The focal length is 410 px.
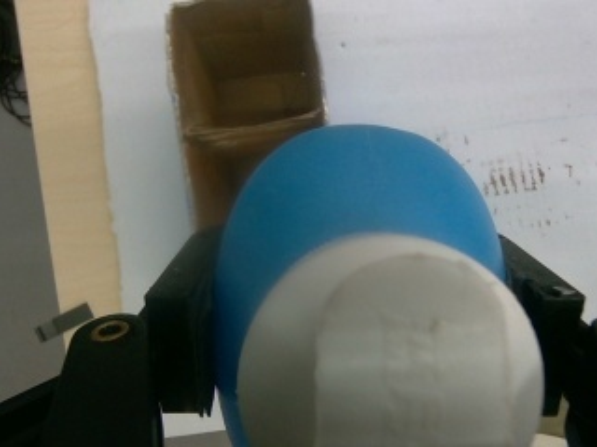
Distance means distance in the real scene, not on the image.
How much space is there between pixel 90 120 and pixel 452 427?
511 mm

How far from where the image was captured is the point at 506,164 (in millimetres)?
453

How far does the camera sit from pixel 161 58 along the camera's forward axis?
1.497 feet

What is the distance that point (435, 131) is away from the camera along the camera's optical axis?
45.2cm

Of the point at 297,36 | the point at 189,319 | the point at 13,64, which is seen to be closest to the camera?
the point at 189,319

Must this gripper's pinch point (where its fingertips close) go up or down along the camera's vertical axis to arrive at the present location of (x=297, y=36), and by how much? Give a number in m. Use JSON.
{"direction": "up", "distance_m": 0.173}

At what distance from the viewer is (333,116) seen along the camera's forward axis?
0.451m

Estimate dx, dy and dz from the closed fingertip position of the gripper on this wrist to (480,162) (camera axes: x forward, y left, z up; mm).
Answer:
(339, -194, 76)

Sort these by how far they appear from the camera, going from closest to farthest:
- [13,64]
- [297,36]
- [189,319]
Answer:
[189,319] < [297,36] < [13,64]

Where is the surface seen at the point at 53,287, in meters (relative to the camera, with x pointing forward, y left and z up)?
(1.126, 0.680, -0.179)

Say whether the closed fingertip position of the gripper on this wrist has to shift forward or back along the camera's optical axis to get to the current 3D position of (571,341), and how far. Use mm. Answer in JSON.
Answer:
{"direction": "back", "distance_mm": 39}

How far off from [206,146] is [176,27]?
0.090 meters

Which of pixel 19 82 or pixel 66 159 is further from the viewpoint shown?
pixel 19 82

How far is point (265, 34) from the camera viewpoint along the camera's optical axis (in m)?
0.351

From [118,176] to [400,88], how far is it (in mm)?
331

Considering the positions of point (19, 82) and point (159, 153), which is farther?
point (19, 82)

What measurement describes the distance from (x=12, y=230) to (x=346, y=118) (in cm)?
109.2

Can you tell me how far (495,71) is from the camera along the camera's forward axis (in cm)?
45.1

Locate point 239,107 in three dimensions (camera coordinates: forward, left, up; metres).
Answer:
(0.446, 0.064, 0.128)

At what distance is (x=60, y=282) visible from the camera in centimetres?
47.5

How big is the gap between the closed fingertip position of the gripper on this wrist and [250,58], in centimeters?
33.6

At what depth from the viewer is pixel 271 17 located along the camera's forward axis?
325 mm

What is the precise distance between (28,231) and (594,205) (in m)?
1.277

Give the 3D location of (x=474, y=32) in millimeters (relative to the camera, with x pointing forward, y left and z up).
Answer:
(450, -198, 215)

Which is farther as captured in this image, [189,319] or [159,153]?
[159,153]

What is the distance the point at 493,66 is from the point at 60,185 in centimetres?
51.3

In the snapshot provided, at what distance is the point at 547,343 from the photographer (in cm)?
7.5
